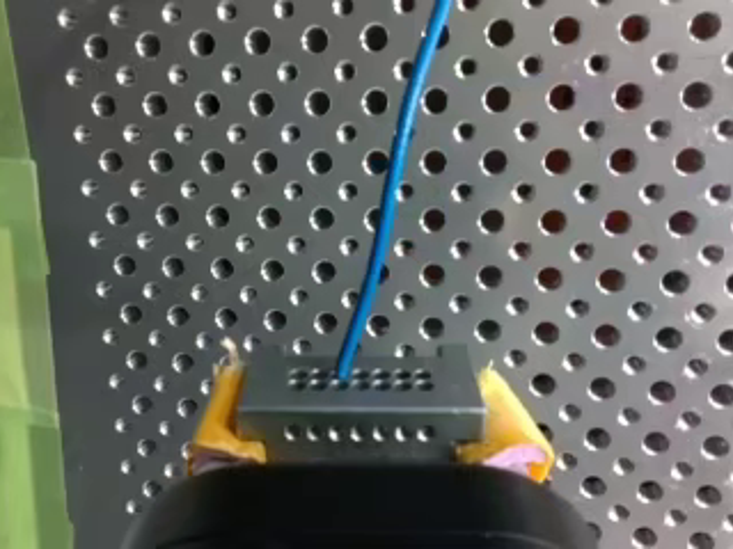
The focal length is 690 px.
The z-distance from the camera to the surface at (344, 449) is 11.1 centimetres.
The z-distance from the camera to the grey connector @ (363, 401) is 10.9 centimetres.
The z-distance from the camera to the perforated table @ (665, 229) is 23.0 centimetres.
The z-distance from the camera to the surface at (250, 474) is 8.7 centimetres.
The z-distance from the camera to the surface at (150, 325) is 27.3 centimetres.
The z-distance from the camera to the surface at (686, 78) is 21.7 centimetres.
